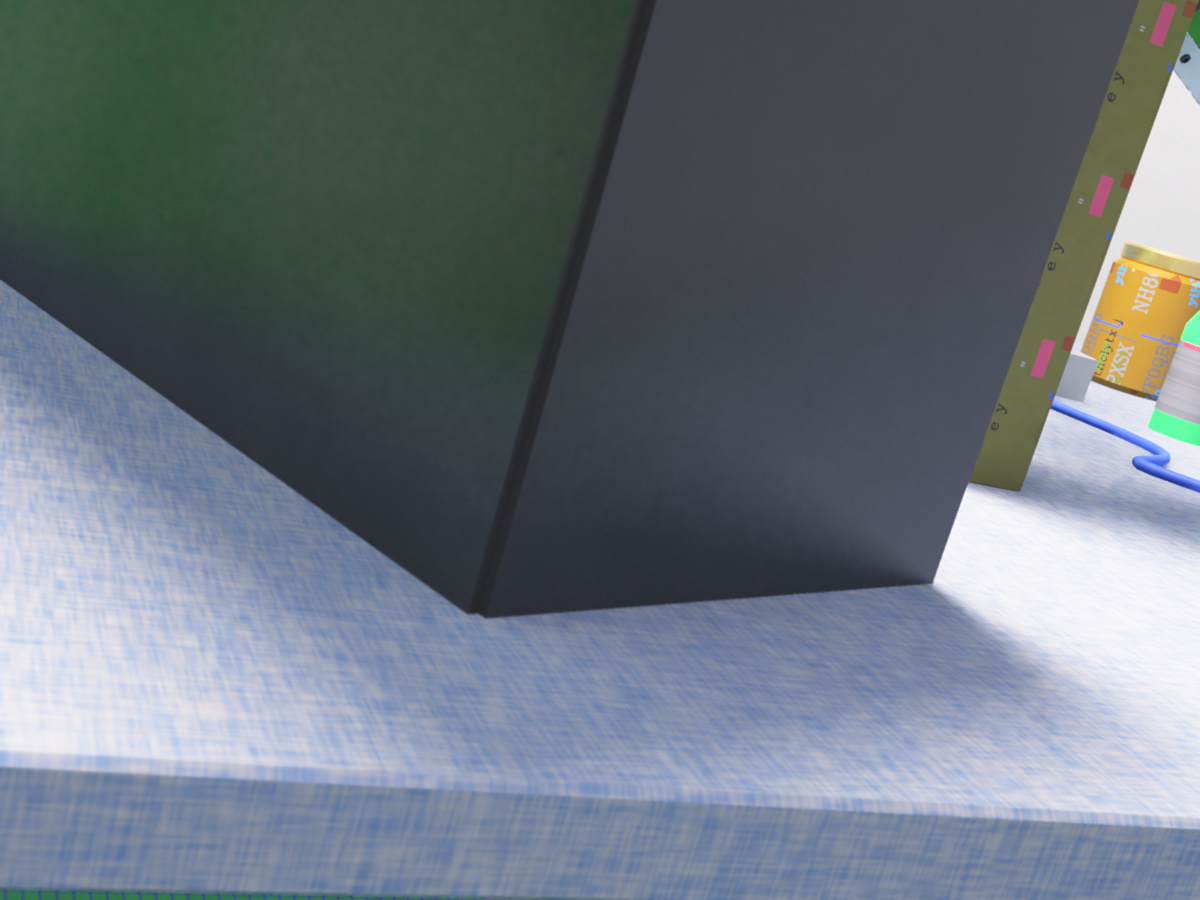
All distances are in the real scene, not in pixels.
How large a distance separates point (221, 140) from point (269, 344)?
0.07m

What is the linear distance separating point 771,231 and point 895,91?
5.5 cm

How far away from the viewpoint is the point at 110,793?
25.8cm

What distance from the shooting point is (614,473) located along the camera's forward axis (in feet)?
1.25

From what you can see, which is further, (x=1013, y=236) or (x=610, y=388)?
(x=1013, y=236)

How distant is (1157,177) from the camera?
10.595ft

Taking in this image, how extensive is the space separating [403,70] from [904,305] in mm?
161

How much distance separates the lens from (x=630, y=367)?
370mm

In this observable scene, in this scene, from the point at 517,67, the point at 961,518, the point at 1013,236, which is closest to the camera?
the point at 517,67

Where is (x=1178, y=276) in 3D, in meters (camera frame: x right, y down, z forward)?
(0.486, -0.146, 1.245)

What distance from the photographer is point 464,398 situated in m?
0.37

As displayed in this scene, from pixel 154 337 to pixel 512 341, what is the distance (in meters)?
0.17

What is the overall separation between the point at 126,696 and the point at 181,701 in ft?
0.03

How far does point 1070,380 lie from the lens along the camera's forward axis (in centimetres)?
111.9

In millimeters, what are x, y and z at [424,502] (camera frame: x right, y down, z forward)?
(-45, 13, 380)

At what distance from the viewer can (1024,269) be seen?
47.9 cm

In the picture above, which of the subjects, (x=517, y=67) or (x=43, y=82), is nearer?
(x=517, y=67)

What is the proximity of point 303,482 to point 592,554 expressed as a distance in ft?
0.29

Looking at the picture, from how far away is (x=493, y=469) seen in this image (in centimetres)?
36.2

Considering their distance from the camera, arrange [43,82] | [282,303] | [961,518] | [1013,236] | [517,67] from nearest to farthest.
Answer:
[517,67], [282,303], [1013,236], [43,82], [961,518]

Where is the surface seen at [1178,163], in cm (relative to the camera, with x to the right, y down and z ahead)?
(125.3, -62.1, 321.1)

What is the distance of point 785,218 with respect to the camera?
38.9 cm
